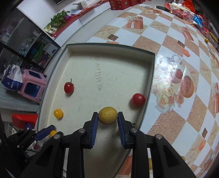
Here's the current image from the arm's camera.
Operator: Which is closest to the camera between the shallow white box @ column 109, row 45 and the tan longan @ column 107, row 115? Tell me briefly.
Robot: The tan longan is in front.
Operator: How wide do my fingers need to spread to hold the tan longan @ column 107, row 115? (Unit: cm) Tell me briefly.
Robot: Maybe 2.7 cm.
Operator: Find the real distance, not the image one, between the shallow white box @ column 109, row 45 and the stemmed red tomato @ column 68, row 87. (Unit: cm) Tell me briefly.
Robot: My estimate is 11.7 cm.
